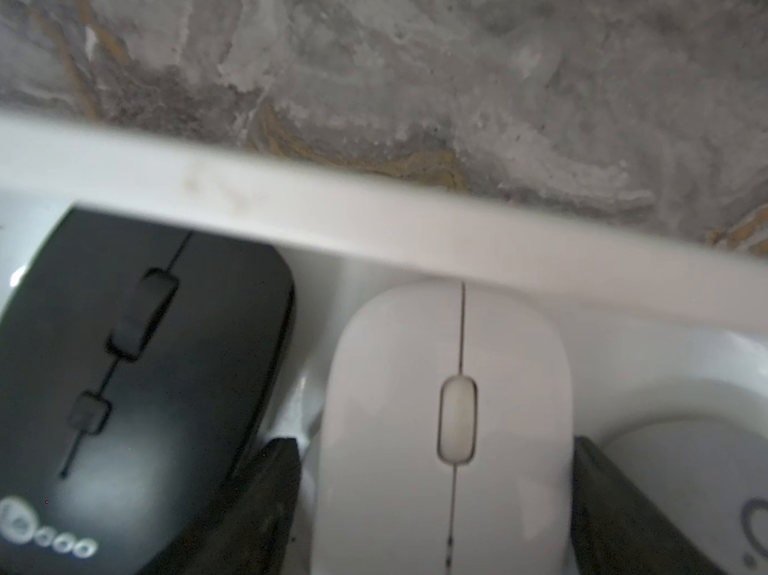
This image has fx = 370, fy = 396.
Looking at this frame, how far are the fingertips from the smooth white mouse at <444, 492>? Reply in plain English.
Answer:
The straight-line distance between the gripper tips and the smooth white mouse at <444, 492> is 2.1 centimeters.
